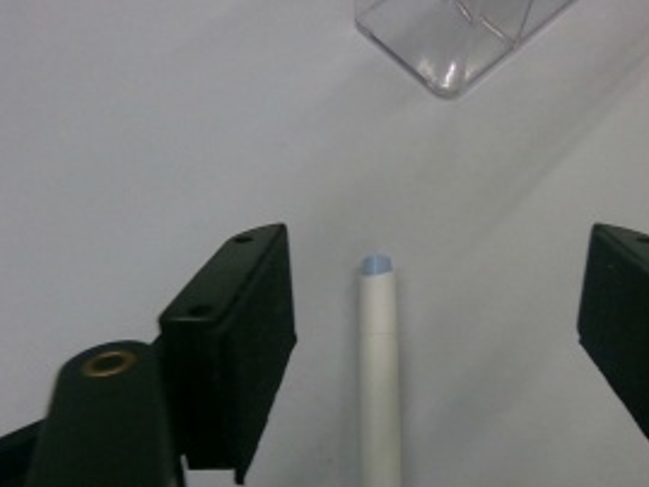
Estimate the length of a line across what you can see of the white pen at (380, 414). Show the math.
Actual span ≈ 1.2 cm
Opposite edges: (361, 415), (400, 414)
Span in the image = sqrt((400 - 361)^2 + (415 - 414)^2) = 39 px
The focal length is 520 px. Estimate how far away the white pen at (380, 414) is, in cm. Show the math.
Depth = focal length * actual span / span in the image = 520 * 1.2 / 39 = 16.0 cm
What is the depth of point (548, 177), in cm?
20.4
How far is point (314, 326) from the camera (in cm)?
18.1
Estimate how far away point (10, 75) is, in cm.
21.1
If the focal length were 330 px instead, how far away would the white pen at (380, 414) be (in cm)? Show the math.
Depth = focal length * actual span / span in the image = 330 * 1.2 / 39 = 10.2 cm
